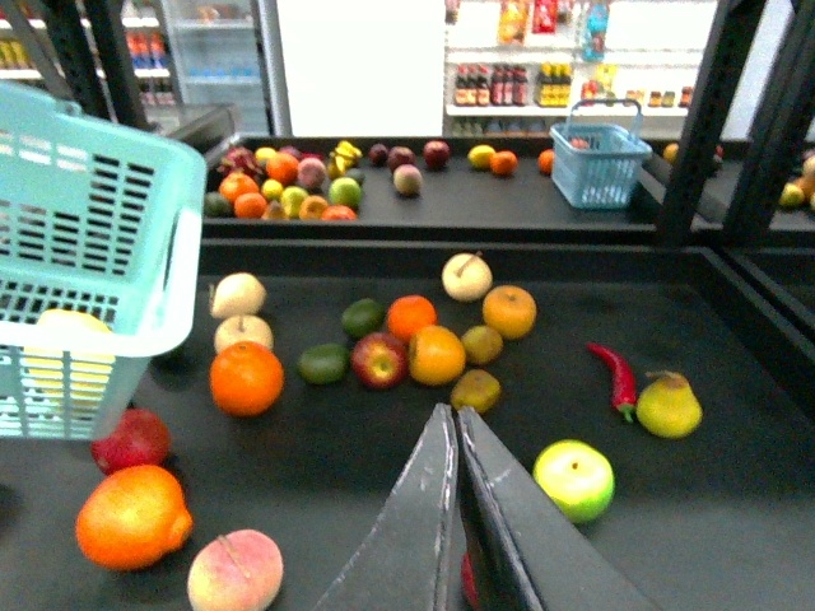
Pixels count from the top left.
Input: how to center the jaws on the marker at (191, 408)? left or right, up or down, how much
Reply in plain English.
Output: No marker in view, so I can't say.
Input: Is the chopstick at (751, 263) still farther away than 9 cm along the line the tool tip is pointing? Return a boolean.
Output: This image doesn't seem to have a chopstick in it.
